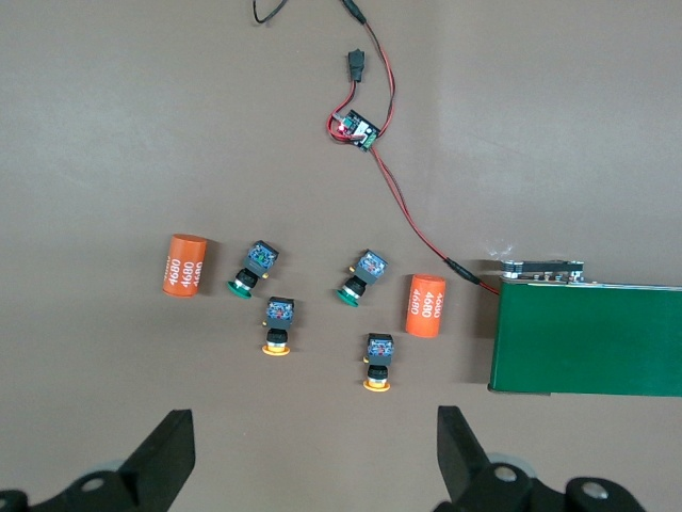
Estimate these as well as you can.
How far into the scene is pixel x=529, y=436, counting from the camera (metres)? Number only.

0.639

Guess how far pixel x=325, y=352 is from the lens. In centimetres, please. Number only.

61.8

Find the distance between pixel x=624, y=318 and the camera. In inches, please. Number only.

21.2

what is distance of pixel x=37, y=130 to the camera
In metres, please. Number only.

0.555

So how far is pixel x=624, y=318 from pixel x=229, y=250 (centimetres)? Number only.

54.3

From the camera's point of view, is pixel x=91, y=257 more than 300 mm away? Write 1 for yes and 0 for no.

1

